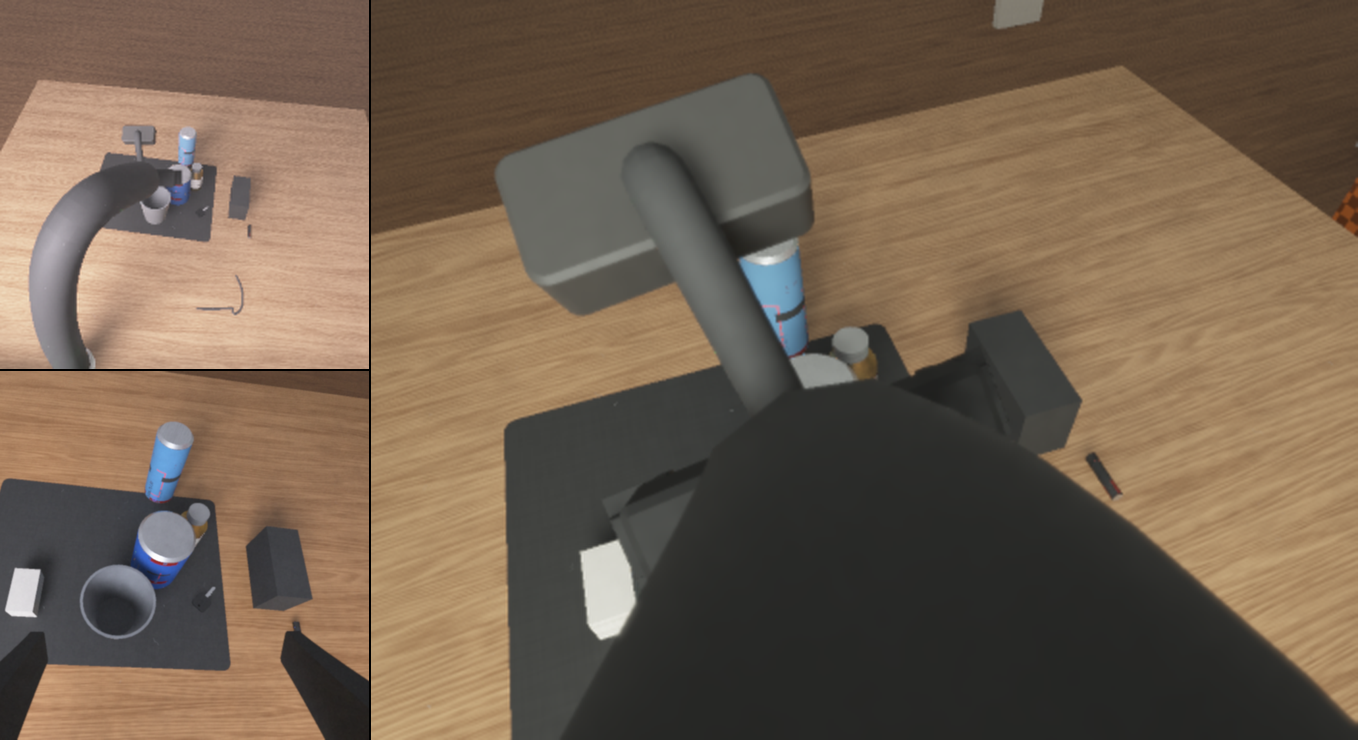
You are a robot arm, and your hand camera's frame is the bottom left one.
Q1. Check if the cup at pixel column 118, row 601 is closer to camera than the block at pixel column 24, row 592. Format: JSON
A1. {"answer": false}

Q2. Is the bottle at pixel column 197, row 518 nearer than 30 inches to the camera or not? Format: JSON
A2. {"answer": true}

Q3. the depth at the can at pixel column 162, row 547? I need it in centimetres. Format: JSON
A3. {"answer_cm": 33.7}

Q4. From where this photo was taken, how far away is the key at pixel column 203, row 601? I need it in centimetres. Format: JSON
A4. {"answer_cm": 43.8}

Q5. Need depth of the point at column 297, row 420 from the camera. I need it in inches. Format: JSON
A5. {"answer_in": 27.7}

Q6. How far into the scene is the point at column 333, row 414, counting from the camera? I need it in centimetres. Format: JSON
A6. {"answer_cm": 74.8}

